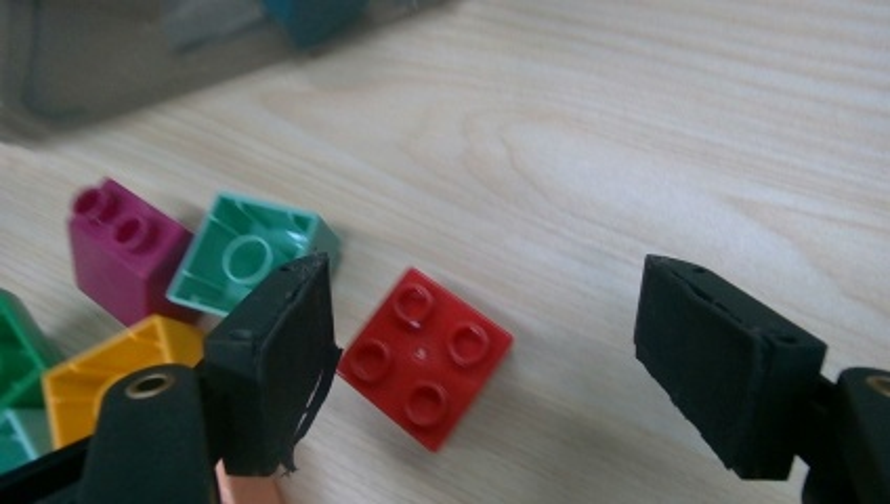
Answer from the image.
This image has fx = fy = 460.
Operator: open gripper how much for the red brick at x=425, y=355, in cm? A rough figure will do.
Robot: 3 centimetres
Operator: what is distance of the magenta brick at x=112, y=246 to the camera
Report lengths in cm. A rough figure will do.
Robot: 11 centimetres
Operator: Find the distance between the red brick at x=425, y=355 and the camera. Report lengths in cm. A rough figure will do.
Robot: 11 centimetres
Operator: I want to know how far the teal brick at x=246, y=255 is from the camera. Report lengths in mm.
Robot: 123 millimetres
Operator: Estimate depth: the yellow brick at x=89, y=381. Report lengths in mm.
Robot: 117 millimetres
